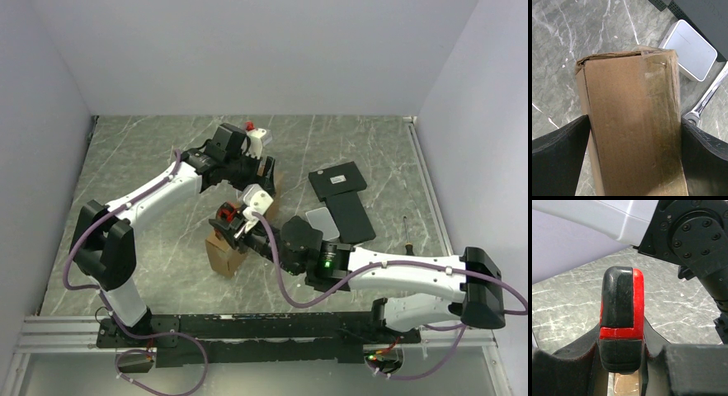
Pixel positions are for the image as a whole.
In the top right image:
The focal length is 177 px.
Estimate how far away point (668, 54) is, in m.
0.12
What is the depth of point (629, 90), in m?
0.11
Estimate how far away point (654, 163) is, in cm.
11.8
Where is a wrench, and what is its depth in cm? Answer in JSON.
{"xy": [713, 88], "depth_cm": 36.4}
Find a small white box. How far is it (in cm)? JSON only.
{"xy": [690, 50], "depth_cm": 31.2}
